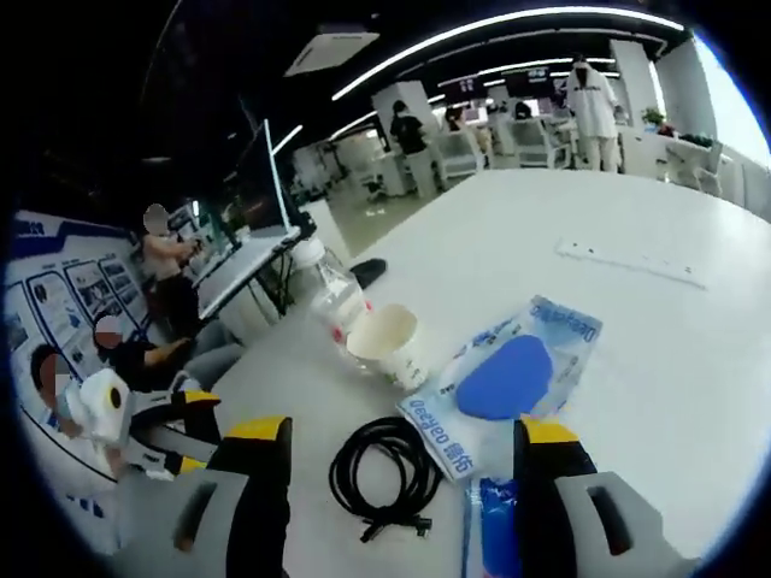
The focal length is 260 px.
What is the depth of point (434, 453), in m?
0.187
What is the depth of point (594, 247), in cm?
34.0
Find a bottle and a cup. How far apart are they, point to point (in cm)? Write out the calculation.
Bottle: at (322, 285), depth ≈ 24.4 cm
Cup: at (383, 340), depth ≈ 25.8 cm
Difference across the image ≈ 8.1 cm
Depth difference = 25.8 - 24.4 = 1.4 cm
Distance = √(difference across the image² + depth difference²) = √(8.1² + 1.4²) = 8.2 cm
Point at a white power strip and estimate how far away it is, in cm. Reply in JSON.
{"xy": [576, 249], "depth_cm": 35.5}
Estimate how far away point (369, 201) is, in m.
4.552
